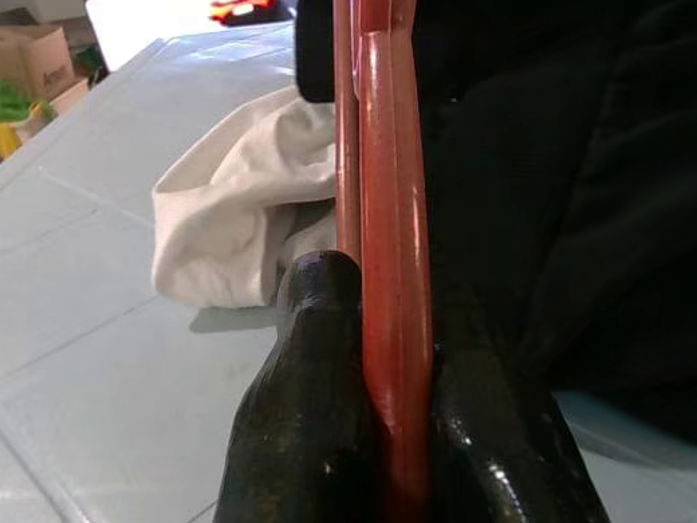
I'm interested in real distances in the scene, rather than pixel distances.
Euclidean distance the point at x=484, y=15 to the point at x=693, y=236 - 11 cm
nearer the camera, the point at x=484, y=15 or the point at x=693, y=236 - The point at x=693, y=236
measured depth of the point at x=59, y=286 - 27 cm
